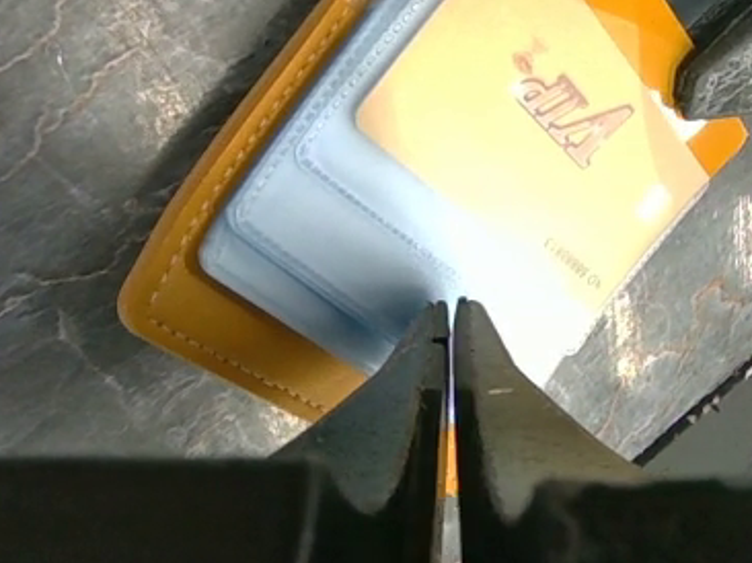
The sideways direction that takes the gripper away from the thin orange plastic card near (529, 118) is left.
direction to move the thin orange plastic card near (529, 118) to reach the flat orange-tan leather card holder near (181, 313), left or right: left
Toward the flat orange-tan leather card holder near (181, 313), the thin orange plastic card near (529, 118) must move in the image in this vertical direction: down.
